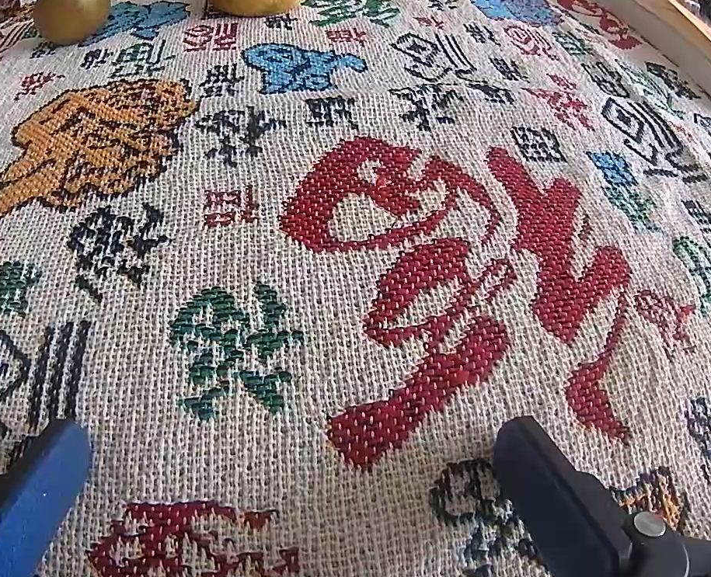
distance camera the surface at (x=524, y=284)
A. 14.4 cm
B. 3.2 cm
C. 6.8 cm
A. 14.4 cm
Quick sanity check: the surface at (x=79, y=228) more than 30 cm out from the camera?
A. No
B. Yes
A. No
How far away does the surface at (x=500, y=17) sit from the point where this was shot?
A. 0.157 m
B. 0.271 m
B. 0.271 m
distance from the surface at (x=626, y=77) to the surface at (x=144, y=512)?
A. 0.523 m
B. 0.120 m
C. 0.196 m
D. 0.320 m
D. 0.320 m
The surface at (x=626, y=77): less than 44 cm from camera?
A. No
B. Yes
B. Yes
